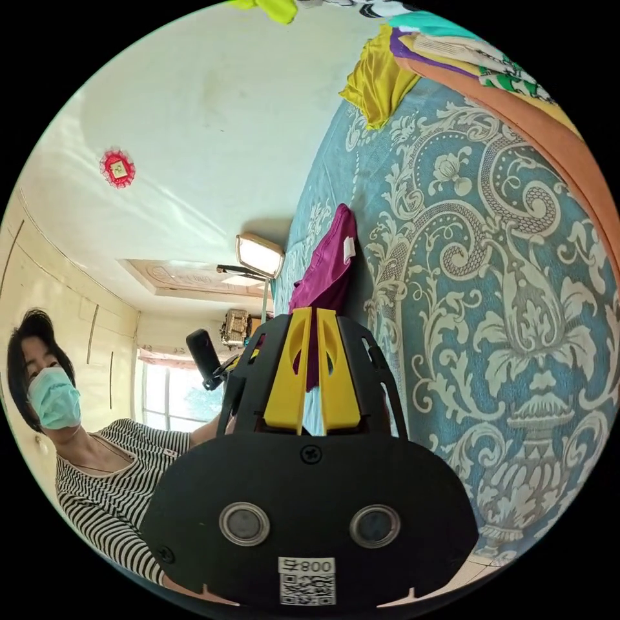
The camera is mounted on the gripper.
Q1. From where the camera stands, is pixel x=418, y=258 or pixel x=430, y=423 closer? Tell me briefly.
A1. Pixel x=430, y=423 is closest.

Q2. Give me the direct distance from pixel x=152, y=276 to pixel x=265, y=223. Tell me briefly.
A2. Best guess: 1837 mm.

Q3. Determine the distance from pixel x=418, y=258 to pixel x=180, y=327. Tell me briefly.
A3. My estimate is 3799 mm.

